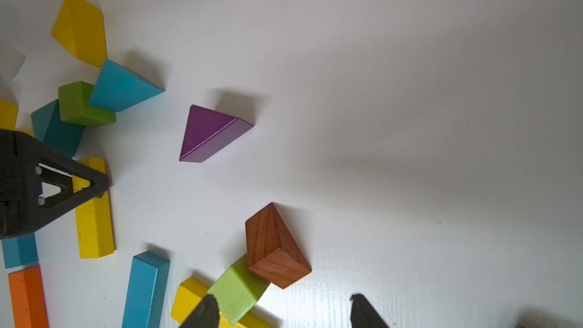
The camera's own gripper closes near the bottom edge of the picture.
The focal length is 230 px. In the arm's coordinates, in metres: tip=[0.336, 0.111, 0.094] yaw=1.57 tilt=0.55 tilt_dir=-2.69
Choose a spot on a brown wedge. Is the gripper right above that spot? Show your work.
Brown wedge: at (276, 247)
Where the gripper would land: (309, 253)
Offset right in the picture ≈ -0.019 m
Offset up in the picture ≈ 0.009 m
Picture right, in the arm's axes = (cos(yaw), sin(yaw)) = (cos(1.57), sin(1.57)) = (0.001, 1.000)
Picture up, in the arm's axes = (-sin(yaw), cos(yaw)) = (-1.000, 0.001)
Move = offset right * picture right + offset up * picture up = -0.019 * (0.001, 1.000) + 0.009 * (-1.000, 0.001) = (-0.009, -0.019) m
Goal = tip + move = (0.336, 0.111) + (-0.009, -0.019) = (0.327, 0.092) m
Length of the move = sqrt((-0.009)^2 + (-0.019)^2) = 0.021 m
Lined up (within 0.02 m)? 0.021 >= 0.02, so no
